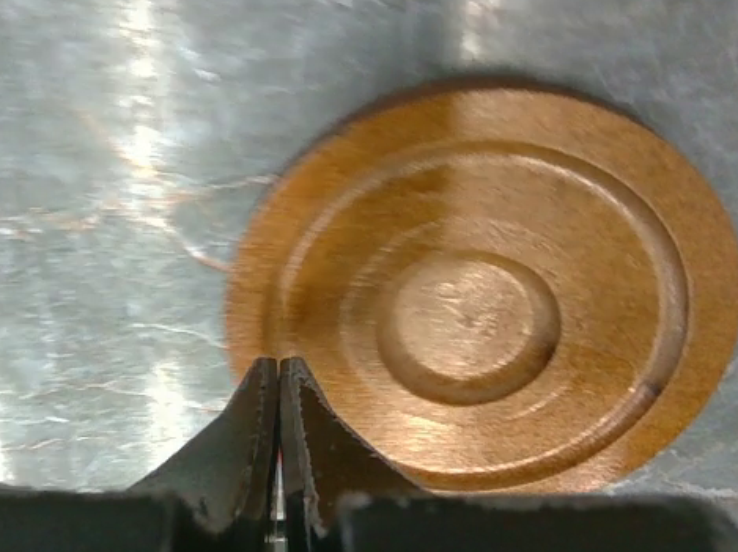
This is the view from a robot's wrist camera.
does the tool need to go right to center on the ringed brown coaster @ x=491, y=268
yes

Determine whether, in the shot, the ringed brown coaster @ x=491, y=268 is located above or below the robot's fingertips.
above

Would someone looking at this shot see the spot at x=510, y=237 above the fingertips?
yes

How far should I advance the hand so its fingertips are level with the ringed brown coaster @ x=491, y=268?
16 millimeters

